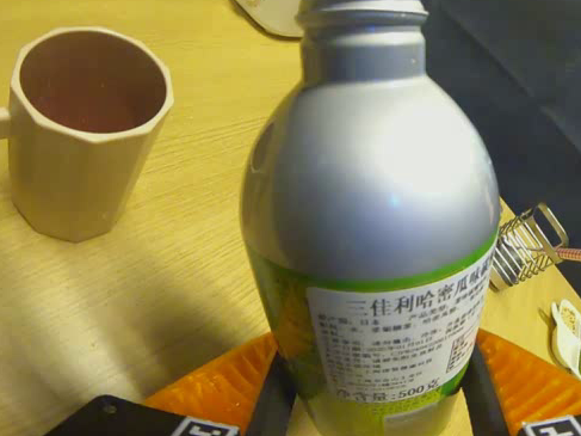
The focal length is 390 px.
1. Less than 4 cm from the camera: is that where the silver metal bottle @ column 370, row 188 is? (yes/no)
no
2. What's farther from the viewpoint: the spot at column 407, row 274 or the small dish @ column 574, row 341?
the small dish @ column 574, row 341
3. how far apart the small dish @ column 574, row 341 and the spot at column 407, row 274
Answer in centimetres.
roughly 51.8 cm
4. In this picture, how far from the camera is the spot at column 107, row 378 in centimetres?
roughly 19.8 cm
